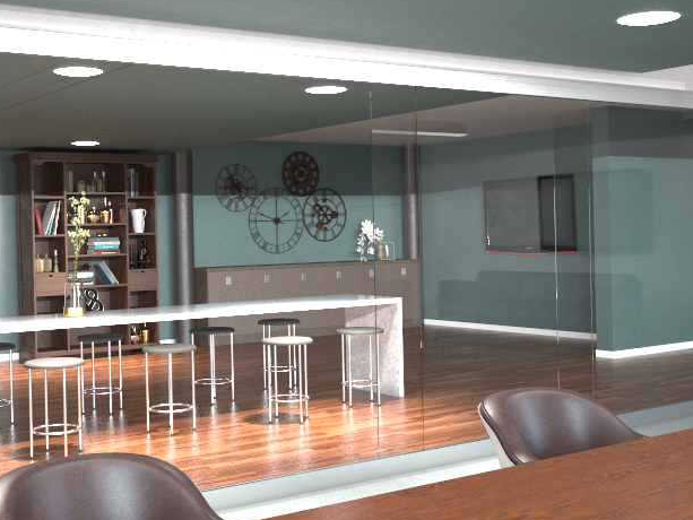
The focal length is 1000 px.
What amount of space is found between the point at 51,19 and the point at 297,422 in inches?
128

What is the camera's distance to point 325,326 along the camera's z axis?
37.3 ft

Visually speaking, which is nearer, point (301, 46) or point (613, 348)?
point (301, 46)

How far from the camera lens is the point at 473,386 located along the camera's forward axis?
518 centimetres

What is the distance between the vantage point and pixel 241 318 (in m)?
10.7

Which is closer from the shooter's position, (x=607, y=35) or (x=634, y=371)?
(x=607, y=35)

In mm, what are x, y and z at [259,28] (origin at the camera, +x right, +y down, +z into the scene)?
(-365, -971, 4174)

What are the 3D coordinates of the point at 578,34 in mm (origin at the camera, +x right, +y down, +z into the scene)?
(1037, -1013, 4552)

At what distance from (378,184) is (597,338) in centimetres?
178

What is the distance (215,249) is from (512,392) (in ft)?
28.2

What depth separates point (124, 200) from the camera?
32.0 feet

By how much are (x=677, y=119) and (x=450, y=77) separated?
188cm

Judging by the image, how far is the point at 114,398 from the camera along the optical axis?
23.6 ft

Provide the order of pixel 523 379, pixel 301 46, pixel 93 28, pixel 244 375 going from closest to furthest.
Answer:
pixel 93 28
pixel 301 46
pixel 523 379
pixel 244 375

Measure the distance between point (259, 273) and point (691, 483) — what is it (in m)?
9.10

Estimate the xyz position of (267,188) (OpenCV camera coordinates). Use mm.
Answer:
(-901, -817, 11349)

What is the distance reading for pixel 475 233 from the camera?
5184 millimetres

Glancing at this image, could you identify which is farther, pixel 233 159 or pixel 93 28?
pixel 233 159

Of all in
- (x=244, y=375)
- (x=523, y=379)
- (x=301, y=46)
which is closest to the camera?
(x=301, y=46)

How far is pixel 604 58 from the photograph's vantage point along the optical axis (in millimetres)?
5225

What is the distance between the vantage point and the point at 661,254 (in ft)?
20.1

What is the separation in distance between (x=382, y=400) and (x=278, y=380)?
3.25 m

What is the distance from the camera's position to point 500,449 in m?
2.37
